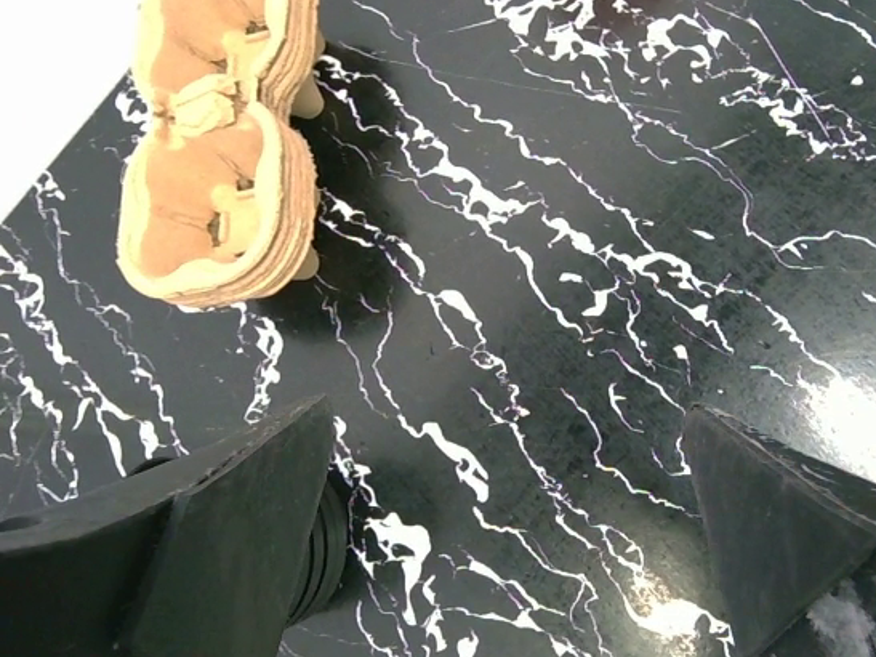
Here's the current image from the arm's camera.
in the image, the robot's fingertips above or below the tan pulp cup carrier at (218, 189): Below.
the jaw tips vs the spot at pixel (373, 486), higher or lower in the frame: Higher.
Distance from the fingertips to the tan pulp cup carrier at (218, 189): 12.1 in.
